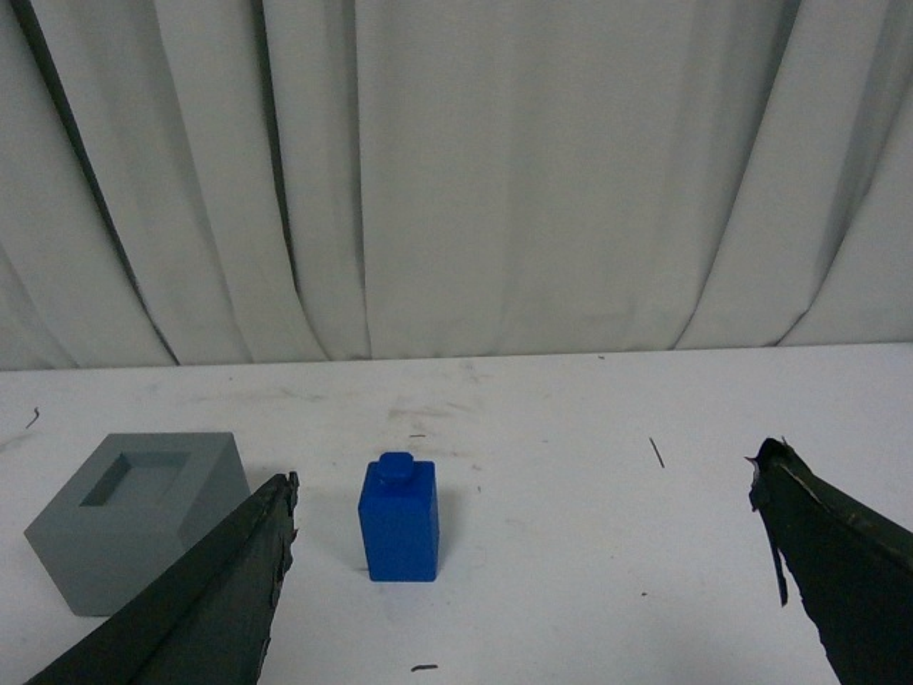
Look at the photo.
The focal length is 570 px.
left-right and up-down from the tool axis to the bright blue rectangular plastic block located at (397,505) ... Left by 4.5 cm and down by 18.9 cm.
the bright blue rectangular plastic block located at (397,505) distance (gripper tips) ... 26.4 cm.
